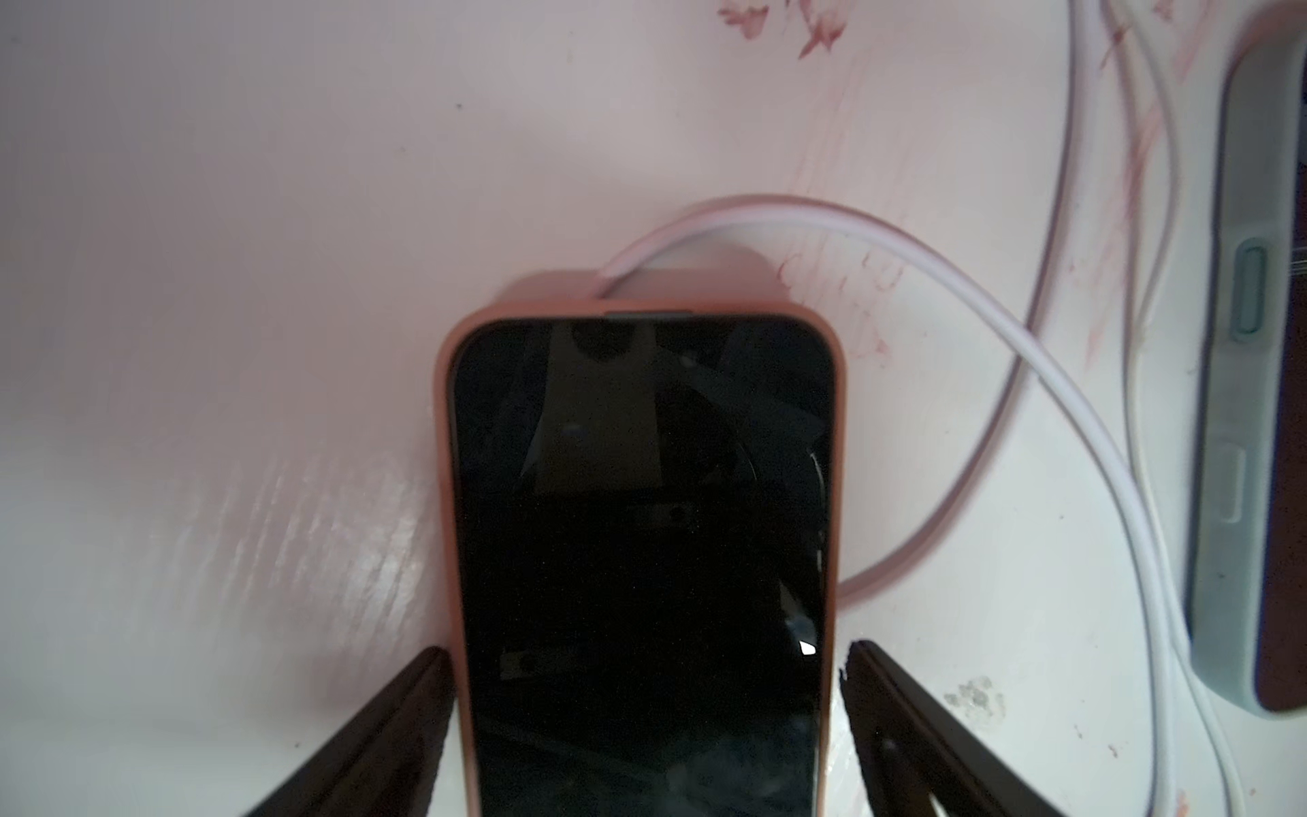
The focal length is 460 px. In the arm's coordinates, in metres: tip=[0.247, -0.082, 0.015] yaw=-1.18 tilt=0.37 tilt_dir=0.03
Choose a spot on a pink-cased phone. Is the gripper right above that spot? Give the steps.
Pink-cased phone: at (640, 565)
Where the gripper would land: (649, 664)
Gap right in the picture ≈ -0.002 m
Gap up in the picture ≈ 0.021 m
Picture right, in the arm's axes = (cos(yaw), sin(yaw)) = (cos(-1.18), sin(-1.18)) = (0.381, -0.925)
Picture up, in the arm's axes = (-sin(yaw), cos(yaw)) = (0.925, 0.381)
Move = gap right × picture right + gap up × picture up = -0.002 × (0.381, -0.925) + 0.021 × (0.925, 0.381) = (0.019, 0.010) m
New position = tip + move = (0.247, -0.082) + (0.019, 0.010) = (0.266, -0.072) m
Distance to move = √(0.019² + 0.010²) = 0.021 m
Lined up (within 0.02 m)? 0.021 ≥ 0.02, so no
